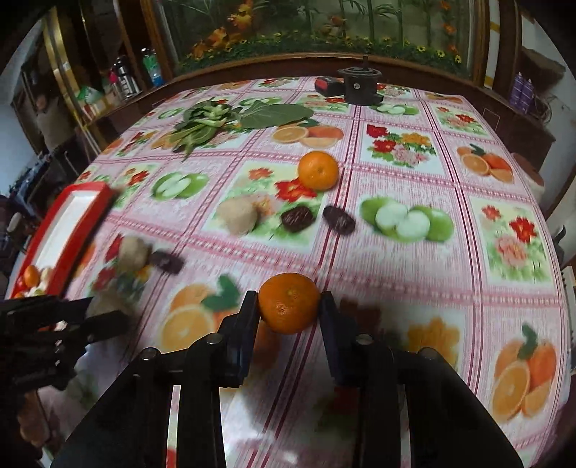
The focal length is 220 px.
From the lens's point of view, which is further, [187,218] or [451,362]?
[187,218]

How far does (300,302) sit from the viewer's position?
0.103m

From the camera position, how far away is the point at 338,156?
0.720 feet

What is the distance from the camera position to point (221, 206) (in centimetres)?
16.6

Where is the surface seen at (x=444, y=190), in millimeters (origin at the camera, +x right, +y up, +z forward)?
(155, 48, 173)

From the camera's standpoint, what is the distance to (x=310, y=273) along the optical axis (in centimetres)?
14.9

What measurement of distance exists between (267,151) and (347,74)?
197 millimetres

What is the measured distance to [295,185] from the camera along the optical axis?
201 mm

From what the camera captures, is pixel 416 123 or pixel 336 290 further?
pixel 416 123

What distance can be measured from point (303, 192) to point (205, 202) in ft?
0.308

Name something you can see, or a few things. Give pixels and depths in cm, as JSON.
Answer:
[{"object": "orange", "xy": [288, 302], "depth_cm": 10.3}]

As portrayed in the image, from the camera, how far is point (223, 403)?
104 millimetres

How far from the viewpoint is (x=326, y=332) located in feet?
0.305

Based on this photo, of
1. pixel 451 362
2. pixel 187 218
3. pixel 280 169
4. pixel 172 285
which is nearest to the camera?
pixel 451 362

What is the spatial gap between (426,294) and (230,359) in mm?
128

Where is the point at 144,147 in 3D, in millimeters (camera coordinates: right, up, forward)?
(-263, 172, 324)

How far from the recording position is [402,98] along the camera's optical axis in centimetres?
30.8

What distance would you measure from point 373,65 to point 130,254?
1.152m
